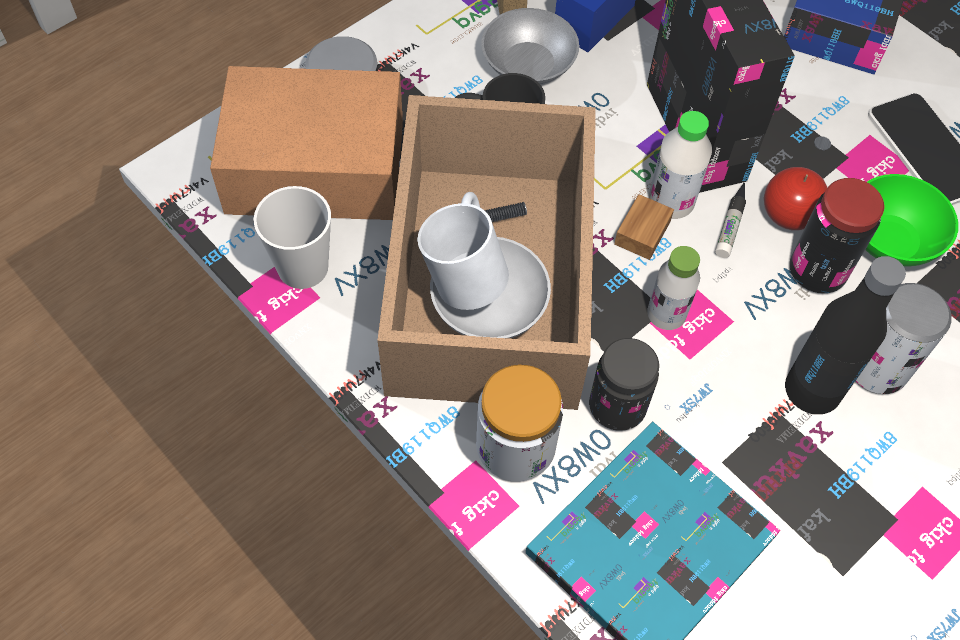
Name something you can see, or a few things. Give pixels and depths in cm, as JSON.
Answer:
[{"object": "bottle", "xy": [844, 340], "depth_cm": 104.0}, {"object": "block", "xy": [644, 226], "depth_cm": 124.3}]

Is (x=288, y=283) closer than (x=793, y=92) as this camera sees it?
Yes

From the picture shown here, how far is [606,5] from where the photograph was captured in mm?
1363

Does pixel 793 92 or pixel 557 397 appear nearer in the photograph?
pixel 557 397

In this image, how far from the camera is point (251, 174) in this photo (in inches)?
47.34

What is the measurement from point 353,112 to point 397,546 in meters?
0.941

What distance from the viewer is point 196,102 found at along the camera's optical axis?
95.33 inches

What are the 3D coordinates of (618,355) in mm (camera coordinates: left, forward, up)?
(-133, 1081, -34)

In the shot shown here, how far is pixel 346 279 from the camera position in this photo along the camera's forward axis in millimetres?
1231

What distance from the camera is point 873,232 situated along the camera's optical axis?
1.140 meters

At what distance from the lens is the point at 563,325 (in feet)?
3.954

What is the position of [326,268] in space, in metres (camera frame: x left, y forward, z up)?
(0.166, 1.221, 0.056)

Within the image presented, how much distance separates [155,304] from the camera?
2173 mm

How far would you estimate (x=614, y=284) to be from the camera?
4.054ft

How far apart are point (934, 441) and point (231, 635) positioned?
1.197m

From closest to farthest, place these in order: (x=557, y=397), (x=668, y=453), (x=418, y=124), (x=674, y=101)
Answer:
(x=557, y=397)
(x=668, y=453)
(x=418, y=124)
(x=674, y=101)

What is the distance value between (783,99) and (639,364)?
1.575 feet

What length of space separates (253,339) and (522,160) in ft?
3.326
